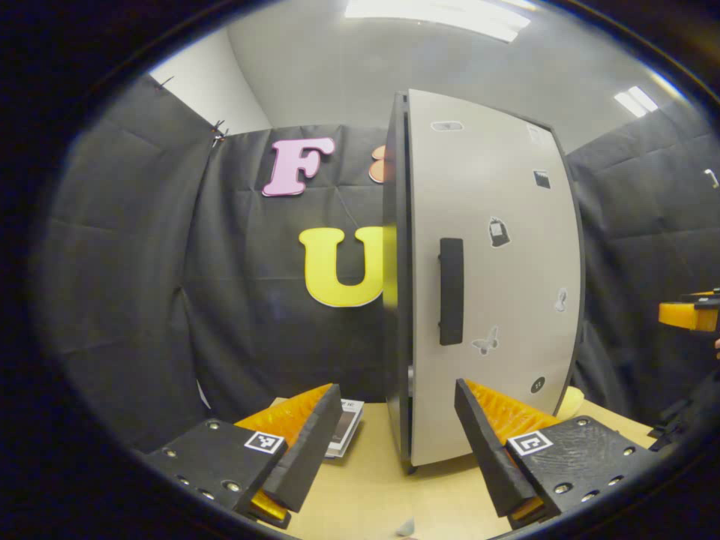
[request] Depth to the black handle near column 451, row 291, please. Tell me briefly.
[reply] Looks like 0.318 m.
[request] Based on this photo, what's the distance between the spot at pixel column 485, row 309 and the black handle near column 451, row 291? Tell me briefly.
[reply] Looks like 0.080 m.
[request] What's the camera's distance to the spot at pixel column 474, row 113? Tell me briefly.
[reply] The spot at pixel column 474, row 113 sits about 0.351 m away.
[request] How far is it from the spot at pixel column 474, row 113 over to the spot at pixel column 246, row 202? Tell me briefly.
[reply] The distance is about 0.963 m.
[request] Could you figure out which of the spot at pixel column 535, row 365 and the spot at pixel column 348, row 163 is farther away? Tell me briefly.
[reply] The spot at pixel column 348, row 163 lies farther out.
